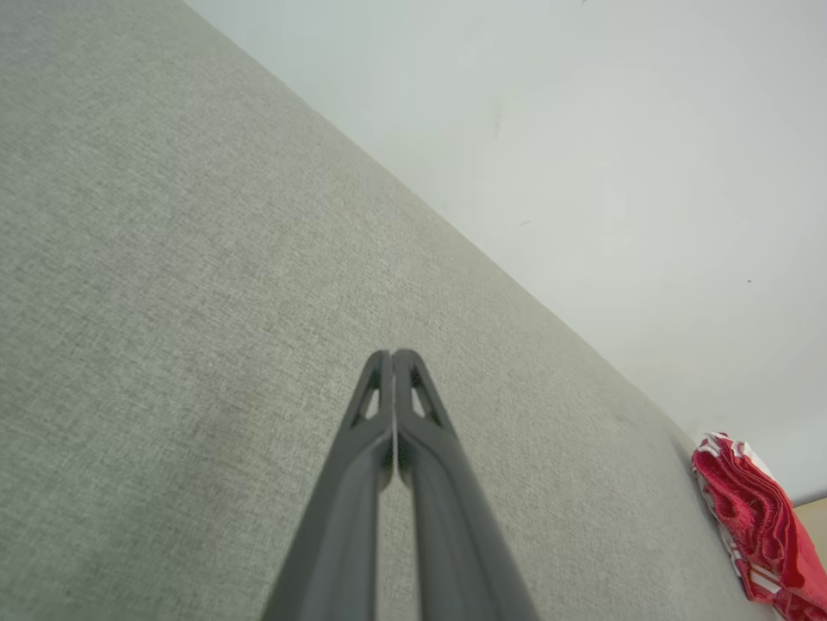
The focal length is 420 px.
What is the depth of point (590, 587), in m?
0.216
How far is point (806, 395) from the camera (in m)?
0.866
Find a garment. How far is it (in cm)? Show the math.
Location: (762, 525)
Opposite edges: (727, 549), (797, 517)
Apparent span = √((797 - 727)² + (549 - 517)²) = 77 px
Physical span ≈ 6.9 cm
Depth = focal length × physical span / apparent span = 420 × 6.9 / 77 = 37.6 cm
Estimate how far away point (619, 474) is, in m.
0.305
